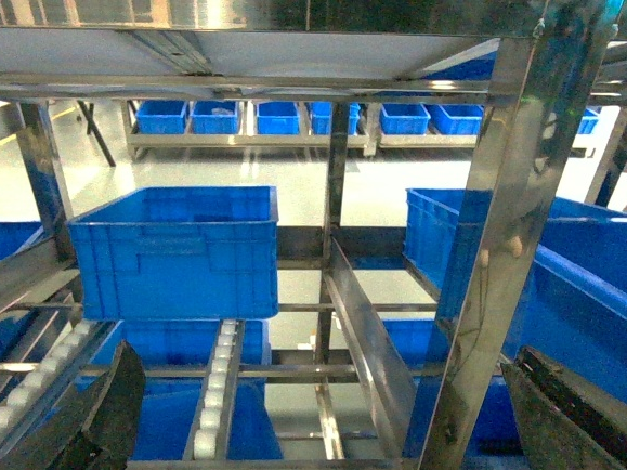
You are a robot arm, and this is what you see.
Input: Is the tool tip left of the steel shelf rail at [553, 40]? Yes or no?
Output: Yes
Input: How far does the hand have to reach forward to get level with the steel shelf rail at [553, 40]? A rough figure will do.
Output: 17 cm more.
